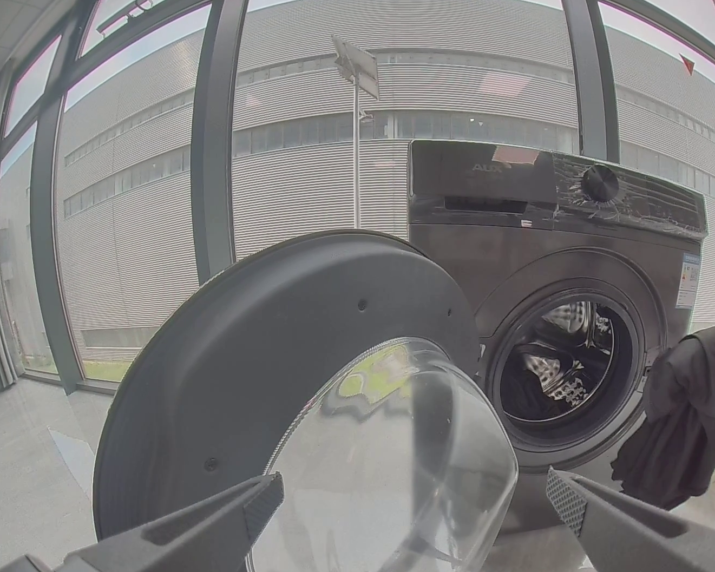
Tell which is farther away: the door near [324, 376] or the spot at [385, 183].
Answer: The spot at [385, 183]
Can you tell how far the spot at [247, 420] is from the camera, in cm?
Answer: 13.6 cm
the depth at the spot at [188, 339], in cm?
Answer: 12.2 cm
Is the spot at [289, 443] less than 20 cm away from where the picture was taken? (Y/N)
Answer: Y
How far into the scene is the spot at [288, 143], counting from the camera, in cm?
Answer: 106.5 cm
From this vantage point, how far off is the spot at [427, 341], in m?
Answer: 0.257 m
